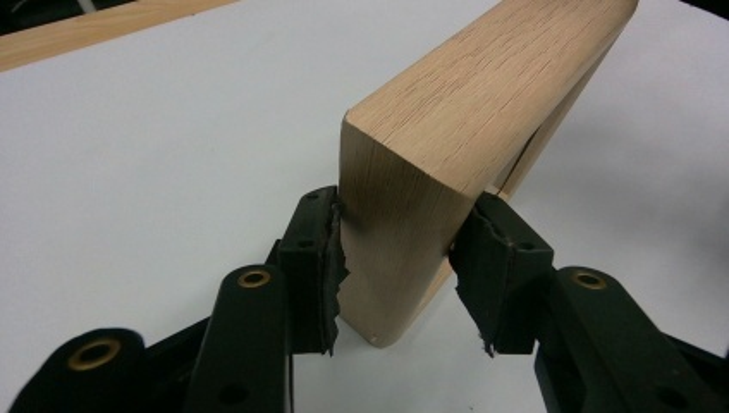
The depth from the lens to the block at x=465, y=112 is 78 millimeters.
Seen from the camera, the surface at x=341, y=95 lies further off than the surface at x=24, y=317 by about 101 millimeters.
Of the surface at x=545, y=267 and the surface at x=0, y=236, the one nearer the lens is the surface at x=545, y=267.
